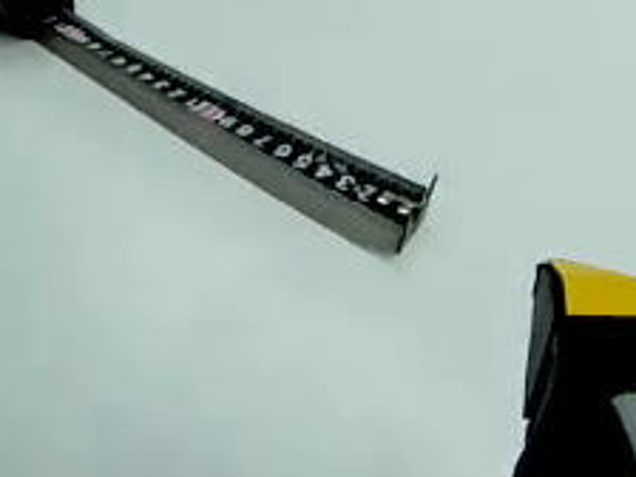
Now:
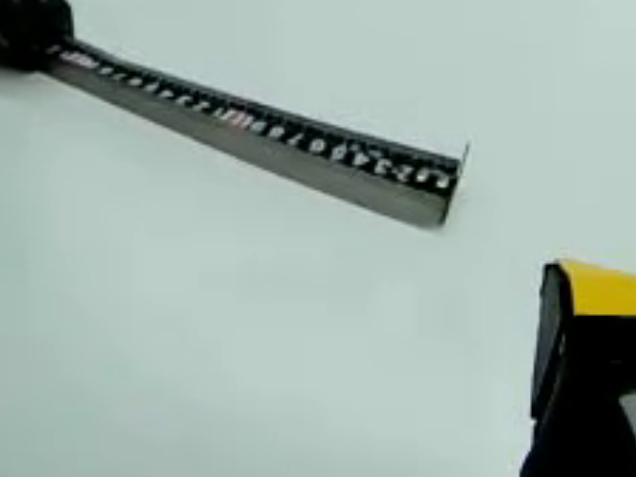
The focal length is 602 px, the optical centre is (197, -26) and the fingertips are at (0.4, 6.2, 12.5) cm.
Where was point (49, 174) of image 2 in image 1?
[33, 147]
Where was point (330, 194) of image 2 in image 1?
[289, 203]
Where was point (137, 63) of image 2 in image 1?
[126, 43]
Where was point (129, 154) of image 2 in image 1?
[107, 136]
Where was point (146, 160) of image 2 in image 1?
[122, 144]
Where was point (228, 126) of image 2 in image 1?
[199, 118]
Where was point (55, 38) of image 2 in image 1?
[53, 9]
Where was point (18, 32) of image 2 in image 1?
out of view
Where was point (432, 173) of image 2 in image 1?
[395, 197]
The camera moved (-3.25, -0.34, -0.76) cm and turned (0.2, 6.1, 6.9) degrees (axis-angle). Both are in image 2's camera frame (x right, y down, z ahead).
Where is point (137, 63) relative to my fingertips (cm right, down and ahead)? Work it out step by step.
Match in image 1: (126, 43)
Lens distortion: small
With the camera's turn undone = (126, 43) rotated by (-0.2, -6.1, -6.9) degrees = (69, 58)
Shift in x = 69 − 137 = -68 px
Pixels from centre = 69 − 197 = -128 px
Depth = (focal length × move right − pixels from centre × move ahead) ÷ shift = (602 × (-3.25) − (-128) × (-0.76)) ÷ (-68) = (-1956.5 − 97.28) ÷ (-68) = -2053.78 ÷ (-68) = 30.2 cm
Right of the camera = (x − centre x) × depth ÷ focal length = (137 − 197) × 30.2 ÷ 602 = -3.0 cm
Down from the camera = (y − centre y) × depth ÷ focal length = (63 − (-26)) × 30.2 ÷ 602 = 4.5 cm
Offset = (right, down, depth) − fingertips = (-3.0, 4.5, 30.2) − (0.4, 6.2, 12.5) = (-3.4, -1.7, 17.7) cm
Between the fingers? no
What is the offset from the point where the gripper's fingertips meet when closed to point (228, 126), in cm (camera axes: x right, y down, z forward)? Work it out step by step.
Match in image 1: (199, 118)
Lens distortion: small
With the camera's turn undone = (199, 118) rotated by (-0.2, -6.1, -6.9) degrees = (152, 123)
Shift in x = 152 − 228 = -76 px
Pixels from centre = 152 − 197 = -45 px
Depth = (focal length × move right − pixels from centre × move ahead) ÷ shift = (602 × (-3.25) − (-45) × (-0.76)) ÷ (-76) = (-1956.5 − 34.2) ÷ (-76) = -1990.7 ÷ (-76) = 26.2 cm
Right of the camera ≈ 1.4 cm
Down from the camera ≈ 6.8 cm
Offset = (right, down, depth) − fingertips = (1.4, 6.8, 26.2) − (0.4, 6.2, 12.5) = (1.0, 0.6, 13.7) cm
Between the fingers? no
